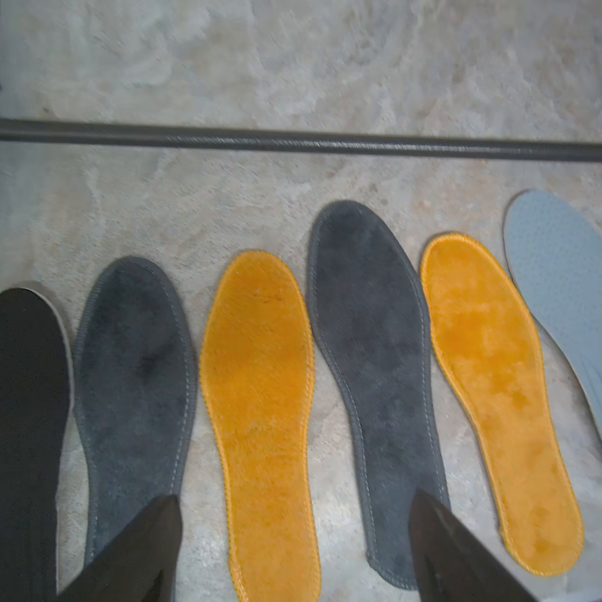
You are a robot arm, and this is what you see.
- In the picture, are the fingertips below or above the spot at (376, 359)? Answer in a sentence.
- In the picture, the fingertips are below the spot at (376, 359).
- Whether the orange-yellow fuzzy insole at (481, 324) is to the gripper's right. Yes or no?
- Yes.
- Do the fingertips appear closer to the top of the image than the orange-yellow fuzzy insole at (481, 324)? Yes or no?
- No.
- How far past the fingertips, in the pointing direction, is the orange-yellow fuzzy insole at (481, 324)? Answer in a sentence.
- Counting only the direction the gripper points, the orange-yellow fuzzy insole at (481, 324) is ahead of the jaw tips by 16.0 cm.
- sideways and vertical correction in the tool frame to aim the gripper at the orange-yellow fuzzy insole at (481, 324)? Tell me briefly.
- Shift 14.0 cm right and 3.2 cm down.
